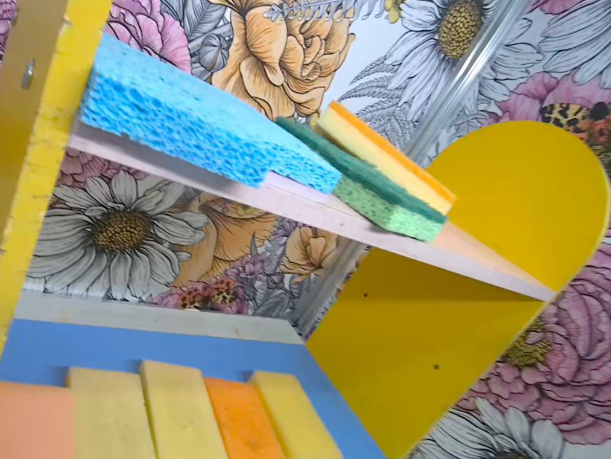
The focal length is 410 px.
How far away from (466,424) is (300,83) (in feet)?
2.195

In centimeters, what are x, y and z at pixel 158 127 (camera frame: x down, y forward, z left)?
(-3.3, 13.5, 5.2)

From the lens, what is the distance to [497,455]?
802 mm

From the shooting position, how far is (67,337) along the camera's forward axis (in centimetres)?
37.4

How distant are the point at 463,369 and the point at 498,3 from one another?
723mm

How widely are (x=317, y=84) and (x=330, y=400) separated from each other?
19.86 inches

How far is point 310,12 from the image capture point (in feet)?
2.275

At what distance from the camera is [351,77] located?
0.811 metres

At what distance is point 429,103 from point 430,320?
0.562 meters

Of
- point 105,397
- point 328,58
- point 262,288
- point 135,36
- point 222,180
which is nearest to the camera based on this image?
point 222,180

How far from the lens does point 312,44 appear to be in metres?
0.724

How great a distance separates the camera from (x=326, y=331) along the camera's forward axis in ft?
2.134

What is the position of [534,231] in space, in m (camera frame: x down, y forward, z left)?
(0.004, 0.503, -0.231)

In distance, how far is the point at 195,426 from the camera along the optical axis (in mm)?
361

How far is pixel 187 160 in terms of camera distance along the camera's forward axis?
0.148m

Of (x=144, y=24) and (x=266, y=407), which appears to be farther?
(x=144, y=24)

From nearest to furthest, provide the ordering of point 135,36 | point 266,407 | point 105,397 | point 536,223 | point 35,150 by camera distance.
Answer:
point 35,150, point 105,397, point 266,407, point 536,223, point 135,36

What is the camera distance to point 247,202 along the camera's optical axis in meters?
0.189

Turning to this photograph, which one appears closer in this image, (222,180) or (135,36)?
(222,180)

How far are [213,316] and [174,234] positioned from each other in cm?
21.3

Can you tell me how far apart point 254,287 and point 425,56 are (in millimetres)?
562

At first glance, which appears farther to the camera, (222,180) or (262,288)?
(262,288)

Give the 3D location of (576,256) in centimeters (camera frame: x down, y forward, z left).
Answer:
(2.7, 47.5, -25.5)
